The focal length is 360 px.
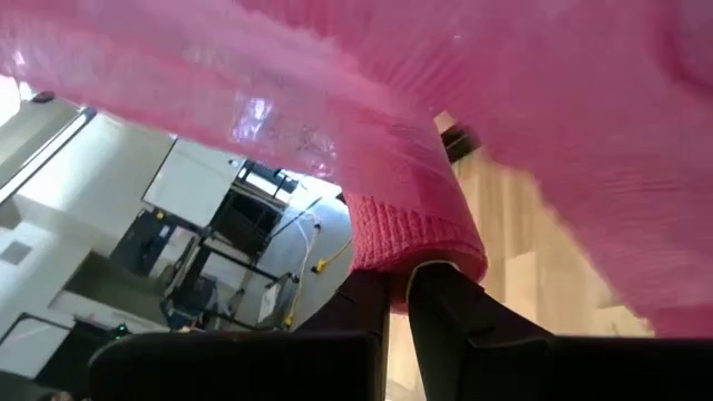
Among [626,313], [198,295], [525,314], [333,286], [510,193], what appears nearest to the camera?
[626,313]

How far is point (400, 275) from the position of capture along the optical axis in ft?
0.318

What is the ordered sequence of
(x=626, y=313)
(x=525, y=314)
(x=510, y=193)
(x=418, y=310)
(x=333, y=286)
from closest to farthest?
(x=418, y=310)
(x=626, y=313)
(x=525, y=314)
(x=510, y=193)
(x=333, y=286)

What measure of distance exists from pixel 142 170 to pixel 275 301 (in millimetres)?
2423

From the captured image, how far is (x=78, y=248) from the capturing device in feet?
13.032

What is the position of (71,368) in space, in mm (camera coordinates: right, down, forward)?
(-2384, 1357, 2941)

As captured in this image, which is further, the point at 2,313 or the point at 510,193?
the point at 2,313

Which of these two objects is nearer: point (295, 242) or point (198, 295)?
point (198, 295)

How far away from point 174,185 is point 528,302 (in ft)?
15.229

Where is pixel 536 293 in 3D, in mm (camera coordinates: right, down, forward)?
(178, 90, 360)

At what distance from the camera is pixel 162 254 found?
3242mm

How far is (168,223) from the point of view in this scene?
333.2 centimetres

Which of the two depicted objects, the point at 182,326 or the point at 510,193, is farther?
the point at 182,326

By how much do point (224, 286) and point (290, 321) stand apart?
985 mm

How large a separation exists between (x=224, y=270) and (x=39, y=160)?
1948mm

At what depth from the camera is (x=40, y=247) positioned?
3.806 meters

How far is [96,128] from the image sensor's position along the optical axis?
4262 mm

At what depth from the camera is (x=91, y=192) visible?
13.376 feet

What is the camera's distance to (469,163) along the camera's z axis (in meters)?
0.564

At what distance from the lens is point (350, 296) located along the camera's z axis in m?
0.072

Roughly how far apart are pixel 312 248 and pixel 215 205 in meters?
1.596

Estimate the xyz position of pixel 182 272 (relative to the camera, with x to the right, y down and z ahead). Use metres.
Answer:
(-1.610, 0.616, 3.241)

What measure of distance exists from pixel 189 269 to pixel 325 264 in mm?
1259
